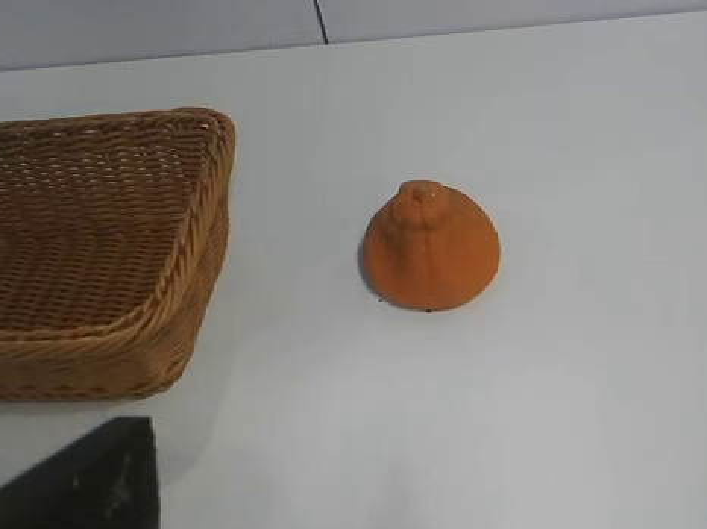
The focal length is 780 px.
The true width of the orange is 9.3 cm.
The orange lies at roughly 49.8 cm from the camera.
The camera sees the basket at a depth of 57.3 cm.
